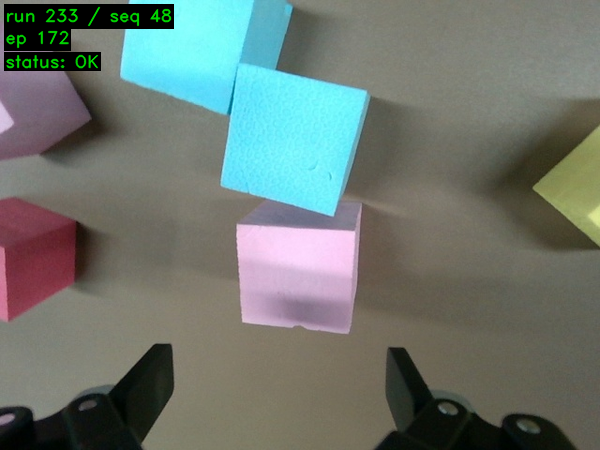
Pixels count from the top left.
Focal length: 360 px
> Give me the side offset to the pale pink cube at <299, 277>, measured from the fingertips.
It's 0.3 inches right.
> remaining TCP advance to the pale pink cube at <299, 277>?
About 1.2 inches along the axis.
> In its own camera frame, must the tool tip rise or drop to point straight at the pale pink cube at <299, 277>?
In the picture, up.
